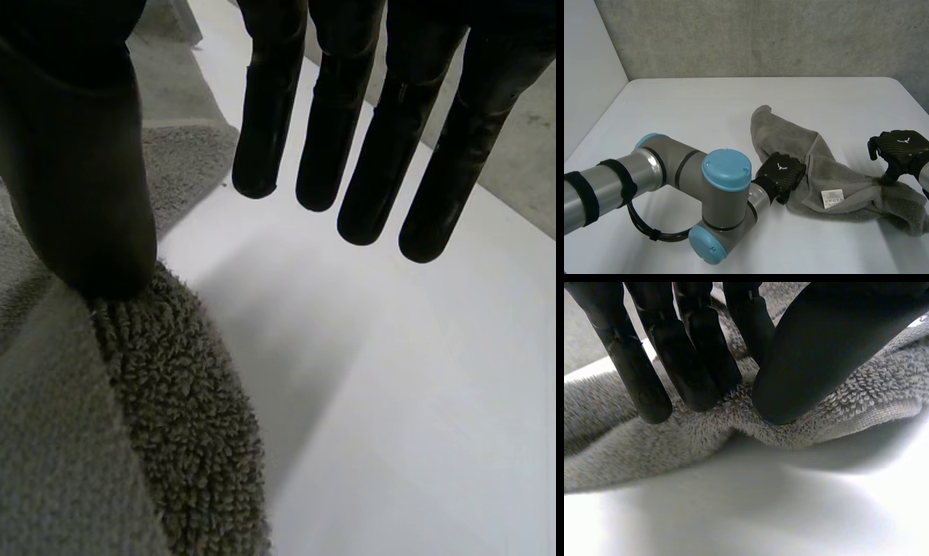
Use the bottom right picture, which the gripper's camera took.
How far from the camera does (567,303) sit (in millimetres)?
591

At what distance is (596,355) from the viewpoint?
0.653 metres

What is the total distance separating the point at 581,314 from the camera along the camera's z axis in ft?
2.025

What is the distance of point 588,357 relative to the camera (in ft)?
2.093

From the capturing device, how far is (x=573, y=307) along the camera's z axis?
1.980 ft
